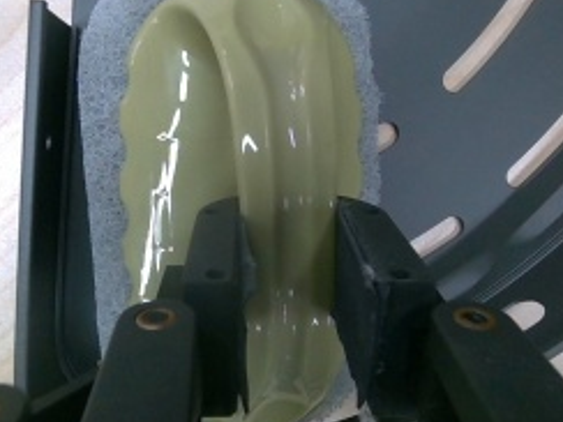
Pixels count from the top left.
closer: the spot at pixel (432, 164) or the spot at pixel (188, 54) - The spot at pixel (188, 54).
real distance the spot at pixel (188, 54) to the spot at pixel (365, 337) - 6.5 centimeters.
camera proximity the spot at pixel (365, 337) vs the spot at pixel (234, 192) - The spot at pixel (365, 337).
camera-to-spot at pixel (224, 407) distance - 7.8 centimeters.
more distant of the spot at pixel (264, 118) / the spot at pixel (522, 121) - The spot at pixel (522, 121).
the spot at pixel (224, 407) to the spot at pixel (522, 121) dist - 14.4 centimeters.
